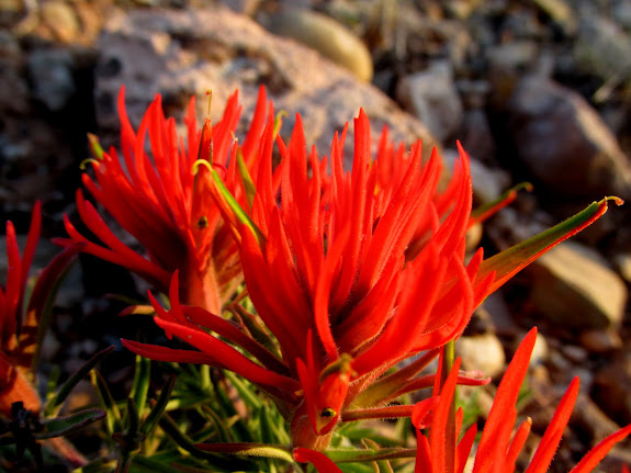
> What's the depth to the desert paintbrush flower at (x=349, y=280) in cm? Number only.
9.8
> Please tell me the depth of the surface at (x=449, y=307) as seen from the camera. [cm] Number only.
9.7
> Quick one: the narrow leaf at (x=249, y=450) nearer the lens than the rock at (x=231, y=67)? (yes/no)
yes
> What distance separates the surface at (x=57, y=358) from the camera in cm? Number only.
20.9
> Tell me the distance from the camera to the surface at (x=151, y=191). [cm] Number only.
12.4
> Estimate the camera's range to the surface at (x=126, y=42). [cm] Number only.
26.1
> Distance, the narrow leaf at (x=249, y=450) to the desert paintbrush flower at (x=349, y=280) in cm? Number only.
3.0
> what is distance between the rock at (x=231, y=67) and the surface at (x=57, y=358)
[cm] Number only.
12.3
